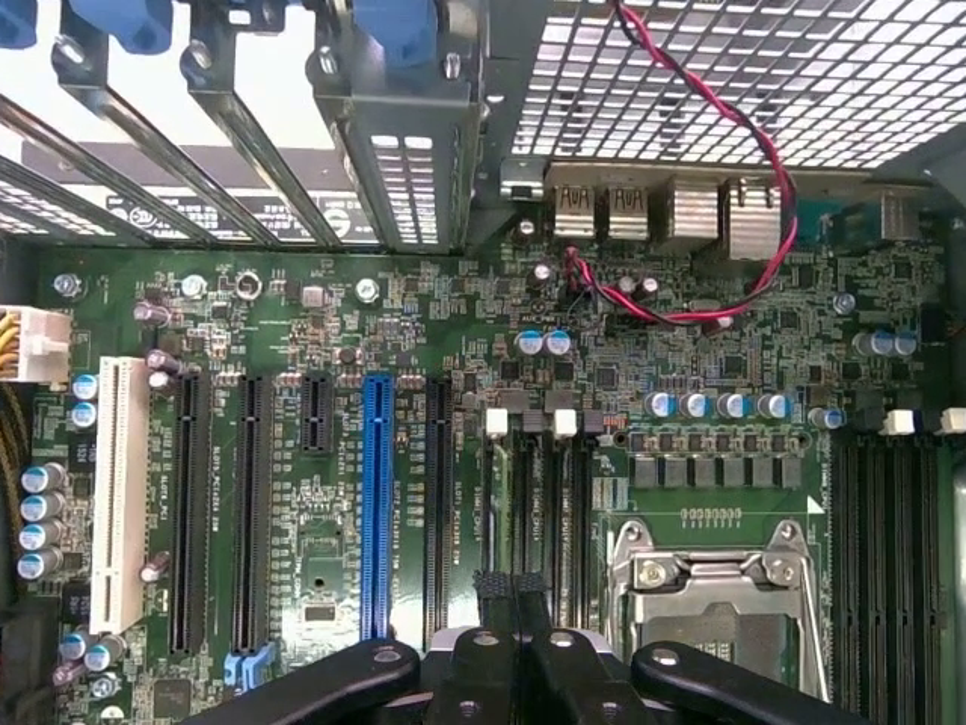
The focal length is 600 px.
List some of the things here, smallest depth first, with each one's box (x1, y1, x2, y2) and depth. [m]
- white power connector: [0, 305, 72, 384]; 0.180 m
- green motherboard: [29, 236, 946, 723]; 0.189 m

